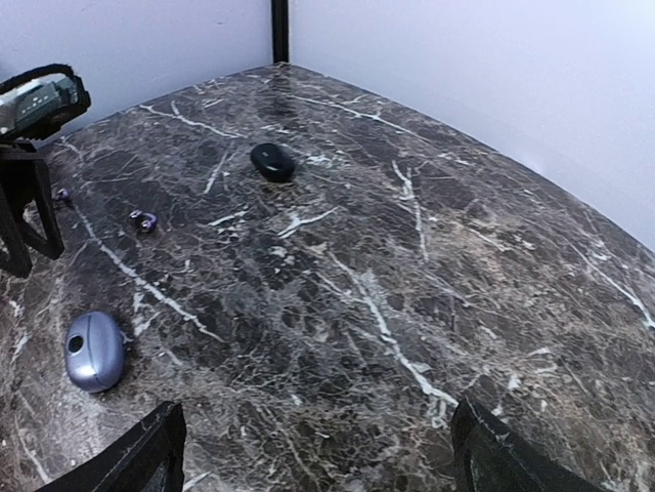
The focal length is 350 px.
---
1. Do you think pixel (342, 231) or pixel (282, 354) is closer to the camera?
Pixel (282, 354).
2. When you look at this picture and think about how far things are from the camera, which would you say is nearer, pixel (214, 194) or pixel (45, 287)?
Pixel (45, 287).
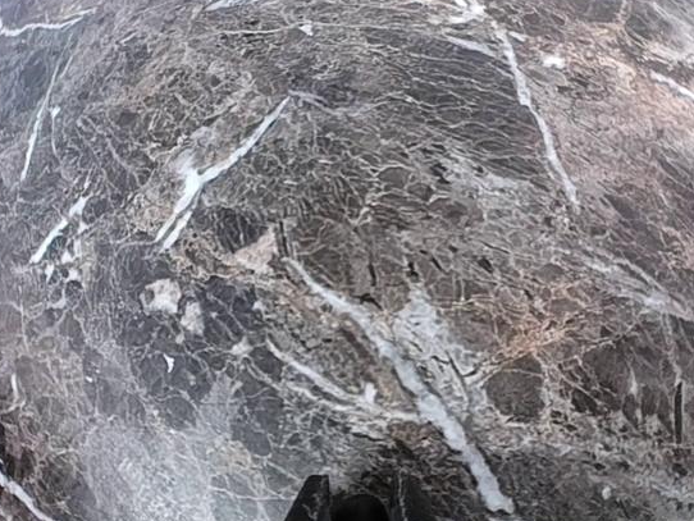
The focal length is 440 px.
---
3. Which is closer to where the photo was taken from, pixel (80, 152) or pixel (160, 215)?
Pixel (160, 215).
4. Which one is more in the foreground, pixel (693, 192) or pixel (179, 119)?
Pixel (693, 192).
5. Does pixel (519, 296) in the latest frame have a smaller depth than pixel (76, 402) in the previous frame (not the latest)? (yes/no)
Yes.
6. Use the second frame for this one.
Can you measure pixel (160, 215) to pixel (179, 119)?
About 44 millimeters.
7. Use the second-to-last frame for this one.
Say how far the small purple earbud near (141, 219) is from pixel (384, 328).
About 257 millimeters.
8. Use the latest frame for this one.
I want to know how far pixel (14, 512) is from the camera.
About 118 millimeters.
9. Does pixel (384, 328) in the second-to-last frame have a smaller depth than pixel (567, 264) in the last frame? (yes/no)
No.
